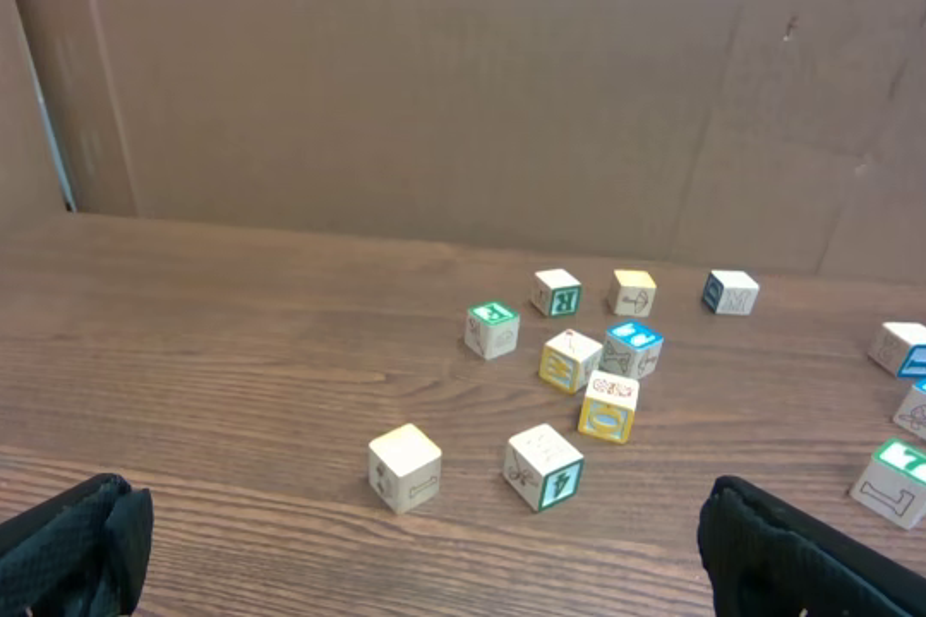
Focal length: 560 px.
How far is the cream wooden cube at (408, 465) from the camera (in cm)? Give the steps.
Real span ≈ 4.4 cm
Edges: (371, 484), (440, 450)
Span in pixels = √((440 - 371)² + (484 - 450)²) = 77 px
Depth = focal length · real span / span in pixels = 560 · 4.4 / 77 = 32.0 cm
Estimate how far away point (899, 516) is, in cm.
29.7
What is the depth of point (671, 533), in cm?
29.1
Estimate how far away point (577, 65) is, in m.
0.520
